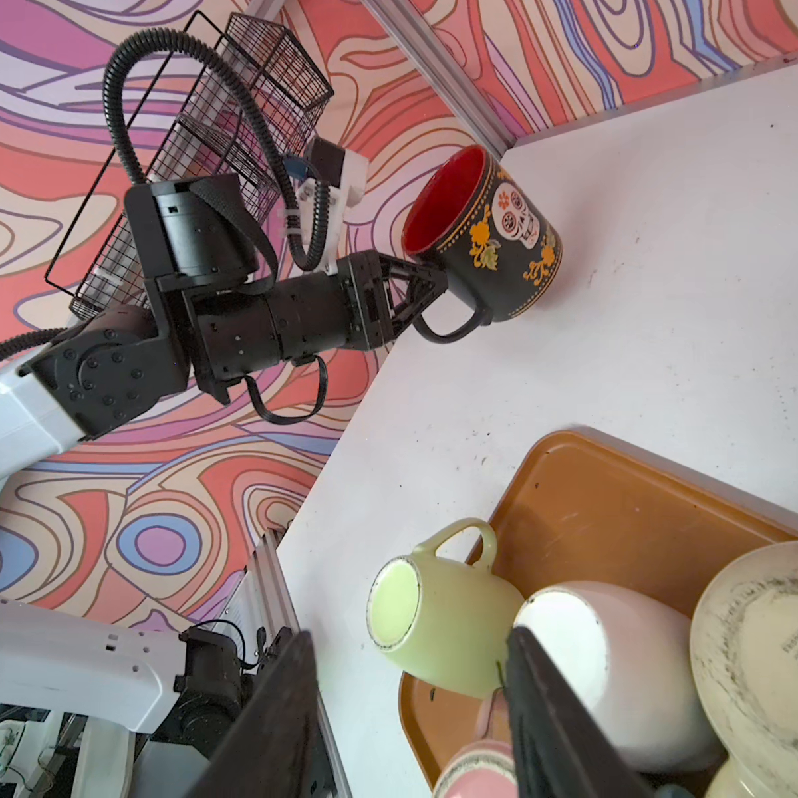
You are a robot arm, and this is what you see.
Prompt: Can you confirm the mug at x=439, y=605 lies to the right of the end effector? Reply YES or NO.
Response: YES.

Prompt: Can you confirm the brown tray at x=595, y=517 lies to the right of the end effector? Reply YES or NO.
Response: YES.

Prompt: remaining TCP advance to the brown tray? (in inches) A rough figure will do.
Response: About 8 inches.

Prompt: Question for the scene: gripper goes 3 inches ahead in its facing direction — is the mug at x=439, y=605 still beyond it? Reply YES or NO.
Response: YES.

